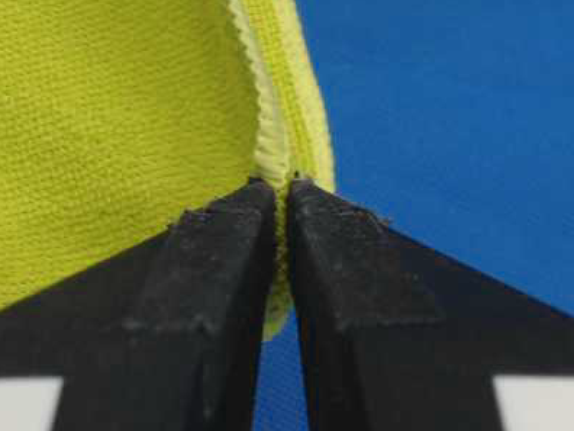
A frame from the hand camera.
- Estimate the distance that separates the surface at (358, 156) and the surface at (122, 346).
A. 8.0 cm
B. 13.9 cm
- B. 13.9 cm
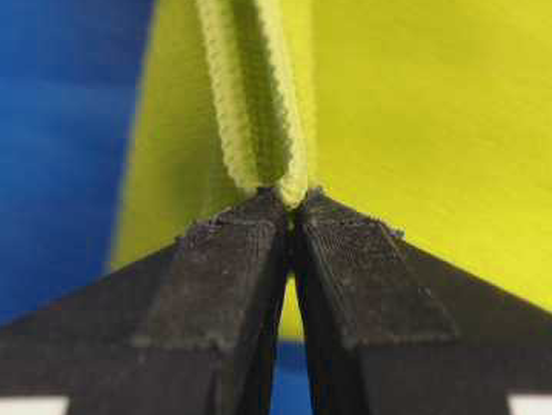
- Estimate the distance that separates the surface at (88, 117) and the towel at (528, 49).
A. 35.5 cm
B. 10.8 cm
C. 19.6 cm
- B. 10.8 cm
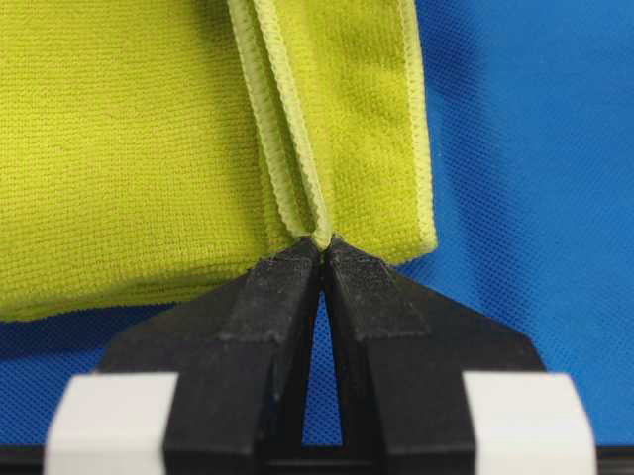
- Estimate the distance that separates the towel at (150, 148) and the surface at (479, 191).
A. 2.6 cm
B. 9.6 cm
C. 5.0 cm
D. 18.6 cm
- B. 9.6 cm
